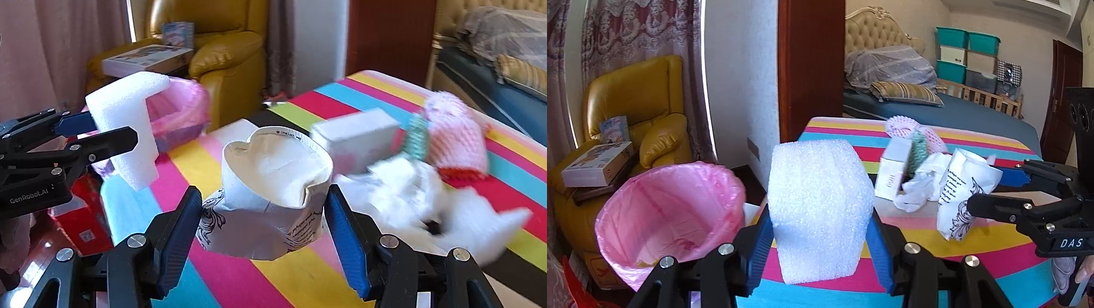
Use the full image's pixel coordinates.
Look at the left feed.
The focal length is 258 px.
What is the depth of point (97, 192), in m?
0.930
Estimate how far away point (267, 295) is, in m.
0.167
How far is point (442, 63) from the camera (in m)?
1.439
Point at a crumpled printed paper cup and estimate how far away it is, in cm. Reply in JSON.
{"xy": [274, 203], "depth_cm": 10.2}
